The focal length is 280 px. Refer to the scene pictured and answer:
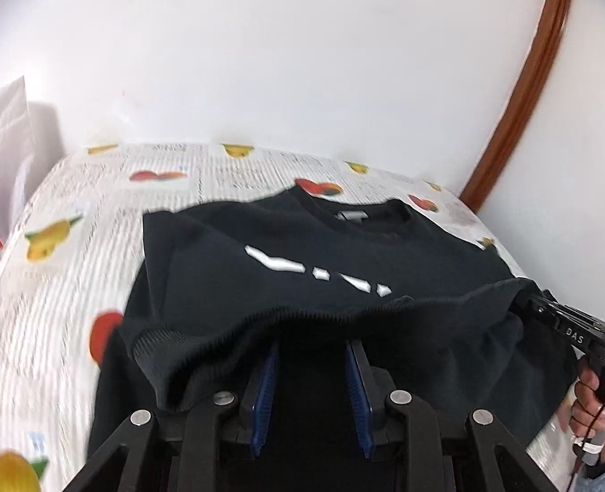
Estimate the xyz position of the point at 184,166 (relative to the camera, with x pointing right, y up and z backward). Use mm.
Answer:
(-170, 118, -367)

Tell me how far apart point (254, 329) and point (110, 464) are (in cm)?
7.3

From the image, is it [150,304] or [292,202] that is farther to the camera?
[292,202]

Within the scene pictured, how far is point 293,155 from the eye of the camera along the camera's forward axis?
0.492 meters

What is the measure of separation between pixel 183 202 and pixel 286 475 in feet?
0.952

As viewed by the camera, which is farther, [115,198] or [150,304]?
[115,198]

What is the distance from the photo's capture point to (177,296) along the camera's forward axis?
0.186 meters

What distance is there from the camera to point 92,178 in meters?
0.294

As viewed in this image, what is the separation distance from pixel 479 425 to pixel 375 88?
20.70 inches

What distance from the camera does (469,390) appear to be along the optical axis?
0.170 metres

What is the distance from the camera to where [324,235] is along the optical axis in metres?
0.305

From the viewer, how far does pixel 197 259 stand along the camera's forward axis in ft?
0.692

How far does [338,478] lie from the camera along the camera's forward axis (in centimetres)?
11.2

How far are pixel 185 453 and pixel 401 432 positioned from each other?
0.060m

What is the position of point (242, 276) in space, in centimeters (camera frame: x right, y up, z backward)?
(-4.6, -2.3, -21.1)

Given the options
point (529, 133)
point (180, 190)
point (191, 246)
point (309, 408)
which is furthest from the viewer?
point (529, 133)

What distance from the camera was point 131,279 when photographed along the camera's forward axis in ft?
0.690
